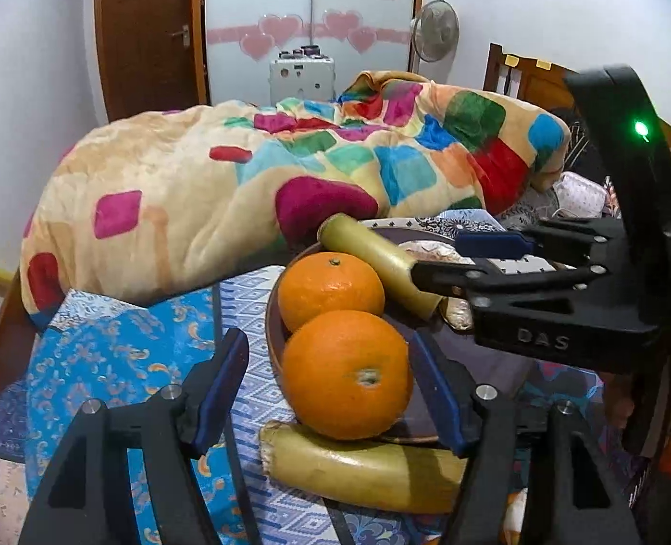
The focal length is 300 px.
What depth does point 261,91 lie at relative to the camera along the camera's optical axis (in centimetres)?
160.6

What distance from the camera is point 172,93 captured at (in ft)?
5.873

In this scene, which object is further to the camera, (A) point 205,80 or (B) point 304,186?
(A) point 205,80

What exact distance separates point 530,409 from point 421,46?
1.794 meters

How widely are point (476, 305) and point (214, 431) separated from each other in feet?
0.327

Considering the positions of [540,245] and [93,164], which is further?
[93,164]

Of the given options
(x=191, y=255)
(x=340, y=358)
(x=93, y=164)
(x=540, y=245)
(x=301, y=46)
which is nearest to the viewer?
(x=340, y=358)

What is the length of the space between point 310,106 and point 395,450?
968mm

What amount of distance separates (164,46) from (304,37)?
3.838 ft

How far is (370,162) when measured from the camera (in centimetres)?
48.3

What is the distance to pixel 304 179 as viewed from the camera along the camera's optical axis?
0.385m

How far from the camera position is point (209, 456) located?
5.47 inches

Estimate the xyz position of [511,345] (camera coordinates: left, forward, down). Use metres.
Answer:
(-0.065, 0.094, 0.028)

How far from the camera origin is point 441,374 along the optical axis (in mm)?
85

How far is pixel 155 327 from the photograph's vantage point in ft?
0.653

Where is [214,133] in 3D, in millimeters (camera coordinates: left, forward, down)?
(283, 595, -322)

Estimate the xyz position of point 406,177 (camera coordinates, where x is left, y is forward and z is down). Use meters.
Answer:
(-0.129, 0.502, -0.170)

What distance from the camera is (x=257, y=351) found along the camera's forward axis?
19.5 cm

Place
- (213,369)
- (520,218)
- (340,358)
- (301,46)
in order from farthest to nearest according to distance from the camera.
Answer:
(301,46)
(520,218)
(340,358)
(213,369)

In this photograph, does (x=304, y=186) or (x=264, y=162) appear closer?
(x=304, y=186)

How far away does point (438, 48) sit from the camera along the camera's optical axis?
128.1cm

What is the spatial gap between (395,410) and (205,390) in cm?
7.6

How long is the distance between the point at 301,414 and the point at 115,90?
2.751 m
